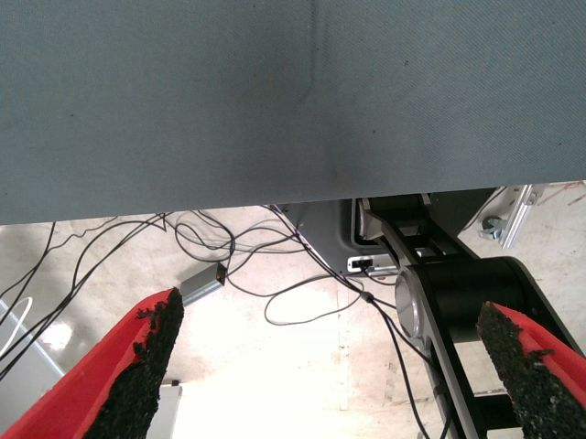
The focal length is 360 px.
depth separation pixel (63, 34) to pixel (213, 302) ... 1.35m
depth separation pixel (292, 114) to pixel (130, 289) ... 1.24m
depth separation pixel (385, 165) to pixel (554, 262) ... 1.24m
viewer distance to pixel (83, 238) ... 1.22m
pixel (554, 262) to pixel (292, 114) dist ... 1.65m
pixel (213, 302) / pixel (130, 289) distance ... 0.33m
